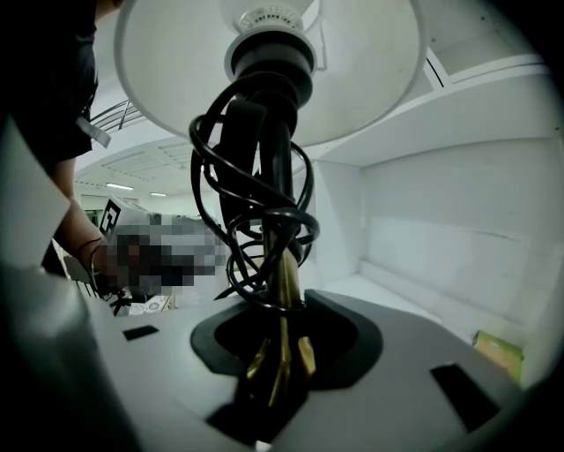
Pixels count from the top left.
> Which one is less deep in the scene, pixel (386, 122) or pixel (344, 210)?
pixel (386, 122)
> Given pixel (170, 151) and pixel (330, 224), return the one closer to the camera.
pixel (330, 224)
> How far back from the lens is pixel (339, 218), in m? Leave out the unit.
0.496
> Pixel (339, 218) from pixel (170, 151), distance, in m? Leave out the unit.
3.552
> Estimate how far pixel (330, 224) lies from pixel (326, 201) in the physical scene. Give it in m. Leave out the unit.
0.087
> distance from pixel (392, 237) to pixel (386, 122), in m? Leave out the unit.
0.386
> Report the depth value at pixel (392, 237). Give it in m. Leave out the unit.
0.417
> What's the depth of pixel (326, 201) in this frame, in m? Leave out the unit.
0.471
